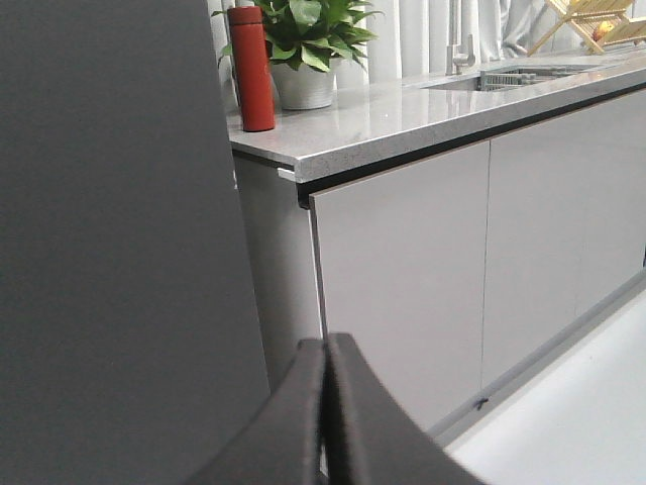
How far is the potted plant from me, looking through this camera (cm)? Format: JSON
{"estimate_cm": 104.0}
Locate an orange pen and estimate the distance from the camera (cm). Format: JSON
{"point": null, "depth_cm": null}
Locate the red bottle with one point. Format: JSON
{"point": [250, 69]}
